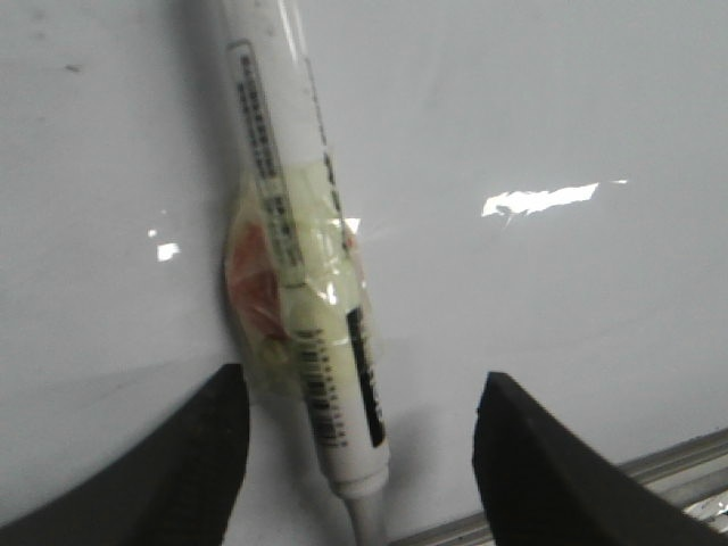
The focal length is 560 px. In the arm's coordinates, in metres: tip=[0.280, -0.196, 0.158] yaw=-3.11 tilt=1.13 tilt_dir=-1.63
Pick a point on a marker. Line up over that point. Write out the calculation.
Marker: pixel (287, 162)
Where the gripper would land: (362, 409)
Offset right in the picture ≈ -0.023 m
Offset up in the picture ≈ 0.022 m
Picture right, in the arm's axes = (cos(yaw), sin(yaw)) = (cos(-3.11), sin(-3.11)) = (-1.000, -0.032)
Picture up, in the arm's axes = (-sin(yaw), cos(yaw)) = (0.032, -1.000)
Move = offset right · picture right + offset up · picture up = -0.023 · (-1.000, -0.032) + 0.022 · (0.032, -1.000) = (0.024, -0.021) m
New position = tip + move = (0.280, -0.196) + (0.024, -0.021) = (0.304, -0.217) m
Distance to move = √(0.024² + (-0.021)²) = 0.032 m
Lined up already (within 0.02 m)? 0.032 ≥ 0.02, so no
